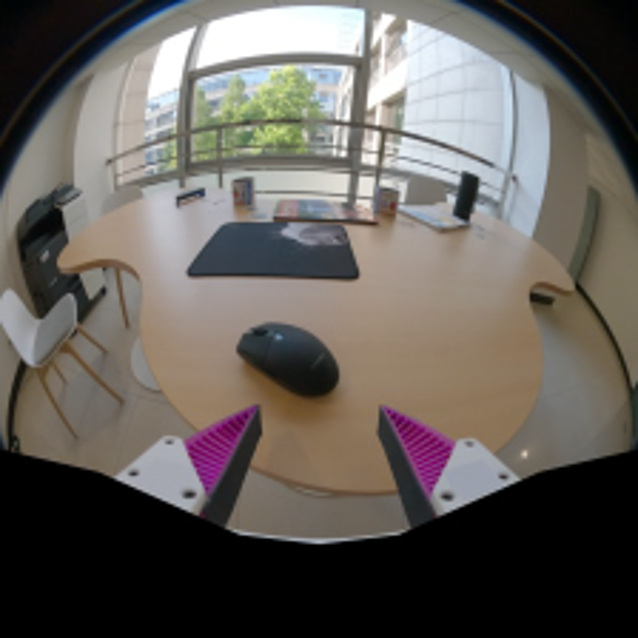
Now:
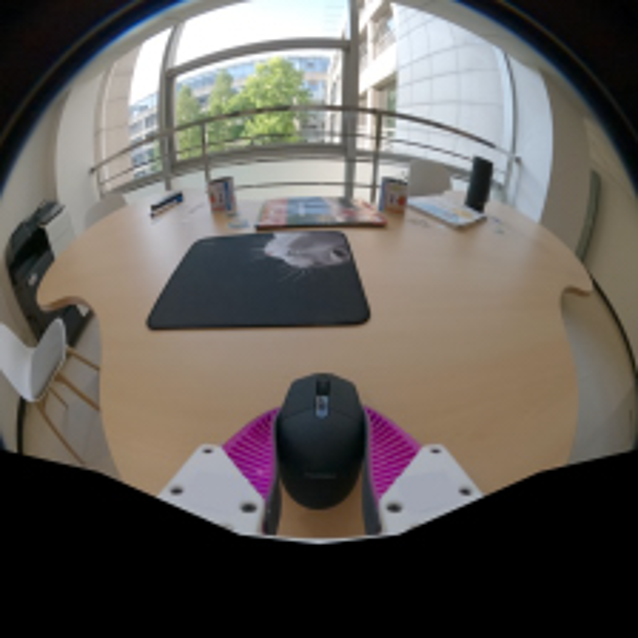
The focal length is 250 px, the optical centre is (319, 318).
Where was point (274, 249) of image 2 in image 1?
[289, 232]
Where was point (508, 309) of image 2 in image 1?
[474, 285]
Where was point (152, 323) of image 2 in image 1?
[192, 271]
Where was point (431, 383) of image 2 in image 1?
[402, 316]
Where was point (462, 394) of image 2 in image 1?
[427, 327]
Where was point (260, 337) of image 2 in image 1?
[279, 282]
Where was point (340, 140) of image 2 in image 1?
[346, 154]
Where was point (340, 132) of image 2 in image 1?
[346, 146]
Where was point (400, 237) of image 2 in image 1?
[390, 235]
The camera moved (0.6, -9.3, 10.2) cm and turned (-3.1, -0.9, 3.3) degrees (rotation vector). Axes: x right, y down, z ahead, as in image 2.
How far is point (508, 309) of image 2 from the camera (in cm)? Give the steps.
Match in image 1: (474, 285)
Lens distortion: too large to triangulate
Depth by eye ≈ 31.7 cm
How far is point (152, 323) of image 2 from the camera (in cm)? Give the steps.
Match in image 1: (192, 271)
Lens distortion: too large to triangulate
Depth by eye ≈ 27.8 cm
